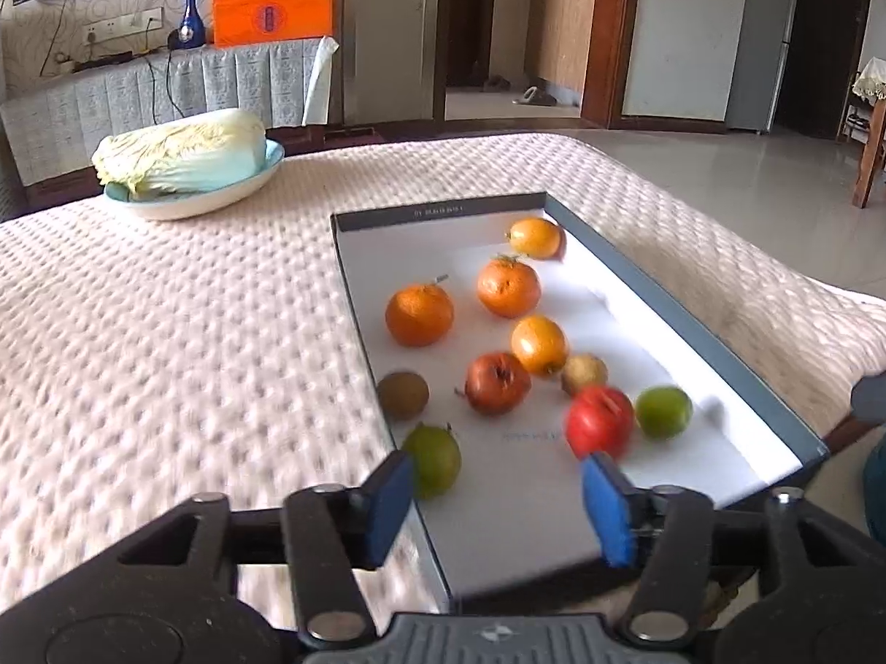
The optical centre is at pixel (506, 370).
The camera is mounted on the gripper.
how far is the cabbage from the camera along each axis (x forward, y left, z up)? give three numbers in millimetres. Answer: (453, 307, 173)
What are the camera-frame x, y, z coordinates of the brown kiwi, in millimetres? The axes are x forward, y left, z up. Answer: (258, 46, -28)
